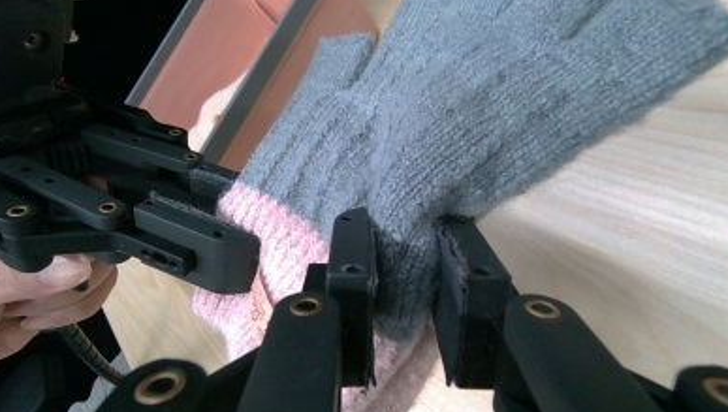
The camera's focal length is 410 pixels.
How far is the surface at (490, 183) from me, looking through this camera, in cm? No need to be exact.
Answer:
about 9 centimetres
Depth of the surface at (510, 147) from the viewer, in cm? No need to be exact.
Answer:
about 9 centimetres
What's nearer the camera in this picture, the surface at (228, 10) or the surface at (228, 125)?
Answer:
the surface at (228, 125)
